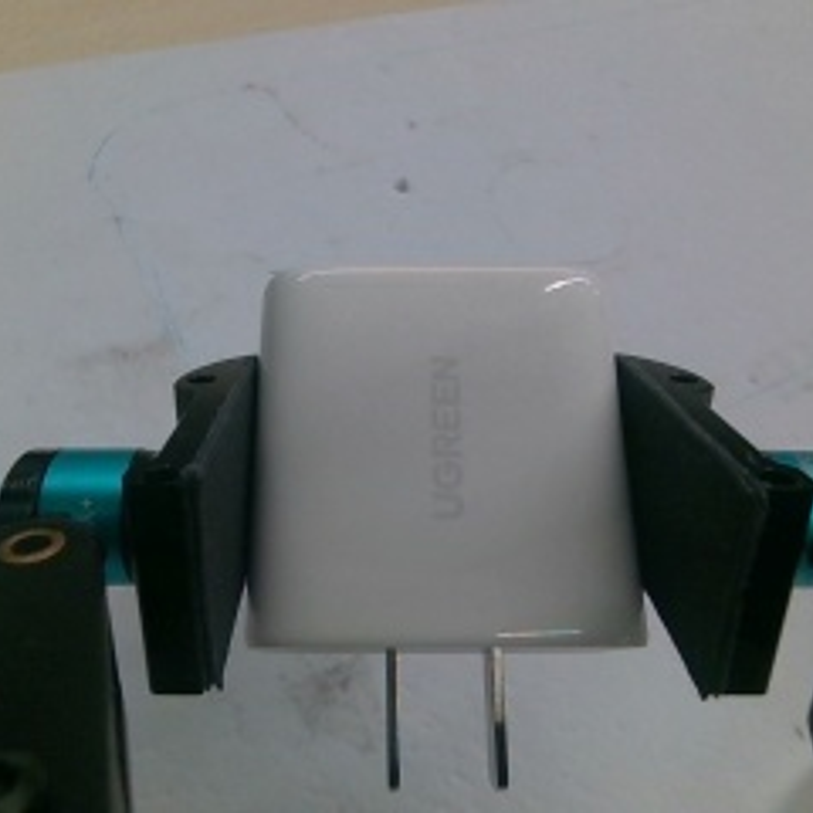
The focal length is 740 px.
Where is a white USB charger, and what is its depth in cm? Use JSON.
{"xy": [445, 530], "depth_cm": 9.7}
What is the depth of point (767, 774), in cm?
16.1
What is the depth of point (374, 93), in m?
0.276
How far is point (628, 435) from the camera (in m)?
0.103
